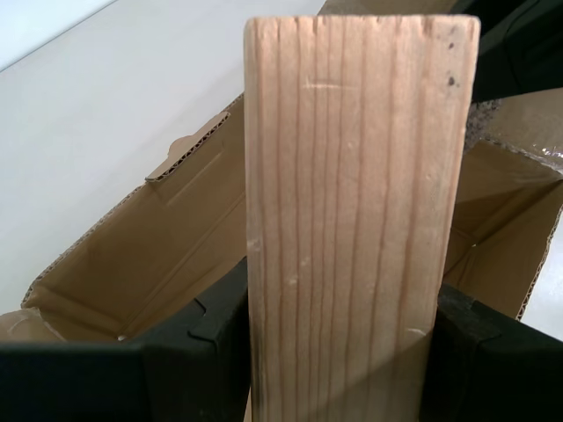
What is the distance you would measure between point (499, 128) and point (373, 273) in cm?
19.0

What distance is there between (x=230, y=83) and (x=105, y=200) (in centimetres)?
18.2

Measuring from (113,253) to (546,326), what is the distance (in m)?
0.309

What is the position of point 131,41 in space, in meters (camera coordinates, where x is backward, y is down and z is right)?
(-0.418, -0.212, -0.193)

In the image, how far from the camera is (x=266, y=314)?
0.067 meters

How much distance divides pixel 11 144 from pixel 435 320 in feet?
1.389

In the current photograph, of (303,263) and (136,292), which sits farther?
(136,292)

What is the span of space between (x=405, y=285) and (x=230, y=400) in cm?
4.1

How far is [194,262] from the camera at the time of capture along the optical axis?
10.84 inches

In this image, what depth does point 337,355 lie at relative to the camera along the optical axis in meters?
0.069

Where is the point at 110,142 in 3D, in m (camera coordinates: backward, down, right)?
(-0.345, -0.072, -0.180)

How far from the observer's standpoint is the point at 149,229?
0.709 feet

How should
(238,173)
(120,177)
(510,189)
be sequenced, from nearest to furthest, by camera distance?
1. (510,189)
2. (238,173)
3. (120,177)

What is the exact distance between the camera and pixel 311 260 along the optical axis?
0.202ft

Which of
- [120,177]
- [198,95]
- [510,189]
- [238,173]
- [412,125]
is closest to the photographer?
[412,125]

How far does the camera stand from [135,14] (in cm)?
44.2

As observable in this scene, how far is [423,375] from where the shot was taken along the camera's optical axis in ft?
0.234

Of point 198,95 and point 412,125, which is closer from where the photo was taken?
point 412,125

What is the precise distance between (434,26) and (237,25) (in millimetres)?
445

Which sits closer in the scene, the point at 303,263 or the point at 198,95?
the point at 303,263

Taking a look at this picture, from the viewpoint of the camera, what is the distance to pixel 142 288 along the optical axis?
24.8 centimetres

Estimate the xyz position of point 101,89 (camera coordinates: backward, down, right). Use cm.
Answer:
(-38.0, -13.9, -20.8)

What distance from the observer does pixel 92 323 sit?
0.217m
